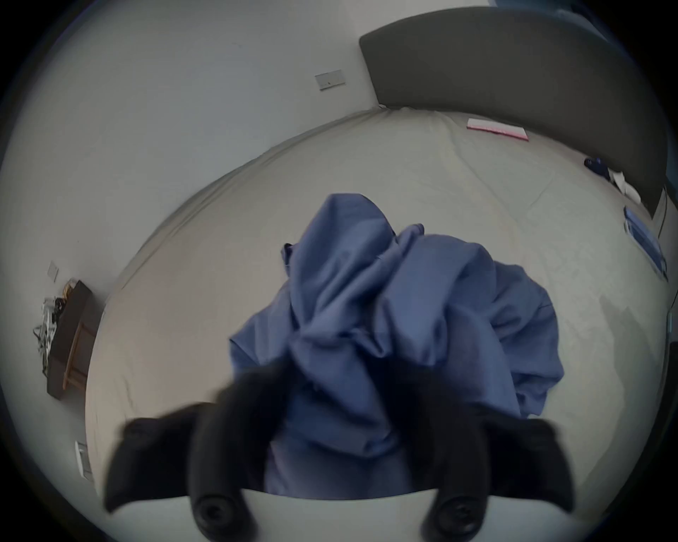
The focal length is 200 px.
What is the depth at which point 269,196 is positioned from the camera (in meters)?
0.44

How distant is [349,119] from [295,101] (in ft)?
1.00

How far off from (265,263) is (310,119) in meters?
1.02

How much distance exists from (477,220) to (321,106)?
3.615 feet

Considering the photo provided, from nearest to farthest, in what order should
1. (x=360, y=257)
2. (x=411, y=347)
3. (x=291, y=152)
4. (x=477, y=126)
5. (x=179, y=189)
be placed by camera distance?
(x=411, y=347), (x=360, y=257), (x=477, y=126), (x=291, y=152), (x=179, y=189)

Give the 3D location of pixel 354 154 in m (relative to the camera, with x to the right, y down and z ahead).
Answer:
(0.038, -0.304, 0.462)

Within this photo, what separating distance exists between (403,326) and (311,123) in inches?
45.98

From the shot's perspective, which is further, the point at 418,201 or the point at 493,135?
the point at 493,135

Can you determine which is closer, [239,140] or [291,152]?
[291,152]

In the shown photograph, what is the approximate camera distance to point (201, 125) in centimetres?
63.7

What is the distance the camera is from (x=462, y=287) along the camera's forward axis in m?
0.15

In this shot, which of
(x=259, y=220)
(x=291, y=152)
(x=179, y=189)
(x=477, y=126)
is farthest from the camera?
(x=179, y=189)

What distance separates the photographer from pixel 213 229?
444mm

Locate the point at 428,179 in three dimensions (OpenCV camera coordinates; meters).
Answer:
(0.155, -0.161, 0.303)

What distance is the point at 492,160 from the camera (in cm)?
29.6

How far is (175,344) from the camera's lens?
0.24 metres

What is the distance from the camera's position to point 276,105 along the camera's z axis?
29.82 inches

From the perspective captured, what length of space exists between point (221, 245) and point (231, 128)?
0.80 metres

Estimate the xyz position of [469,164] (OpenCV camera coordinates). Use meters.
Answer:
(0.254, -0.210, 0.303)

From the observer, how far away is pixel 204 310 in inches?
10.38

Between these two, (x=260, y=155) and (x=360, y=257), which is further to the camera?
(x=260, y=155)

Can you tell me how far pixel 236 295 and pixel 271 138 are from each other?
0.97m

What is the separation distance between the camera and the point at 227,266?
0.32 m
